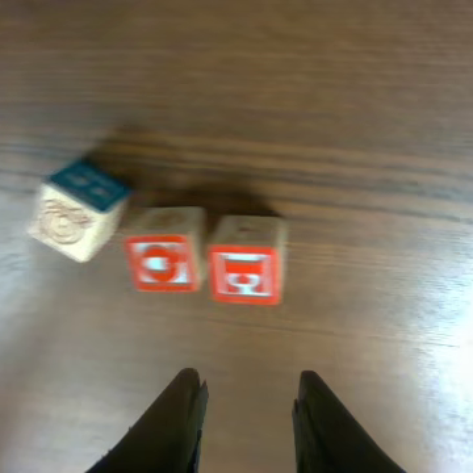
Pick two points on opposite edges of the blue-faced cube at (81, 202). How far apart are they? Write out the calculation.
True span ≈ 4.2 cm
Endpoints: (55, 249), (99, 171)
Span in pixels = sqrt((99 - 55)^2 + (249 - 171)^2) = 90 px
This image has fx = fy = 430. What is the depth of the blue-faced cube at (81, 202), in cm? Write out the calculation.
Distance = focal length * true span / span in pixels = 430 * 4.2 / 90 = 20.1 cm
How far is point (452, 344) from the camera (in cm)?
22.3
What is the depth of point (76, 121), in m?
0.20
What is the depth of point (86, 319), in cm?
26.0
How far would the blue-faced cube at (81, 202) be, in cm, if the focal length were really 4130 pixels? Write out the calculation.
Distance = focal length * true span / span in pixels = 4130 * 4.2 / 90 = 192.7 cm
